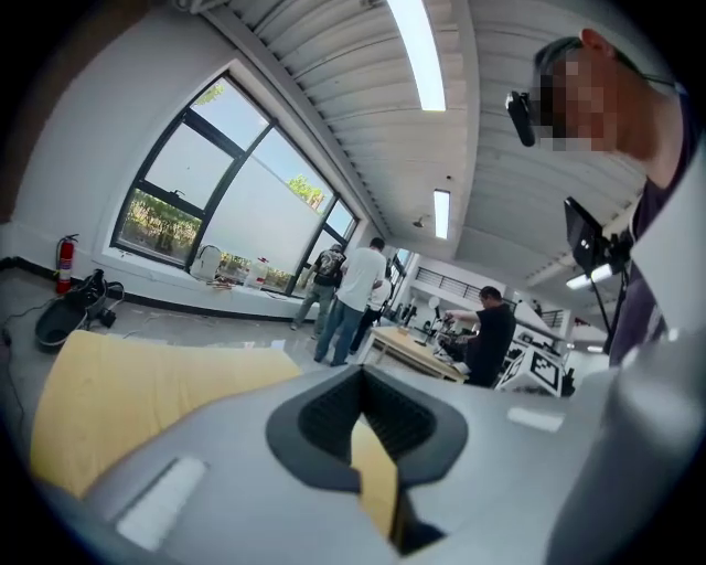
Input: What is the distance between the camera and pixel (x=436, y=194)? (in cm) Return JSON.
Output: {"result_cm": 177.1}
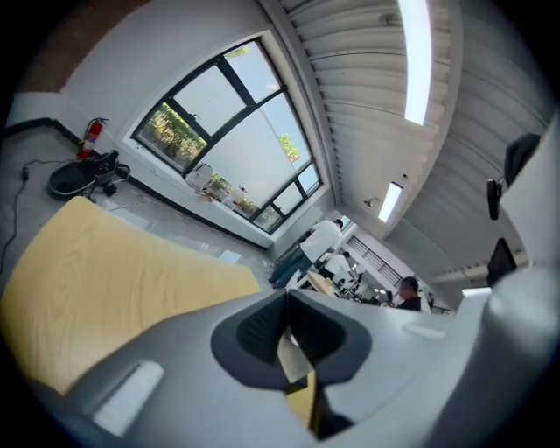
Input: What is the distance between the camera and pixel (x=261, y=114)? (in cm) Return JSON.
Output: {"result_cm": 176.0}
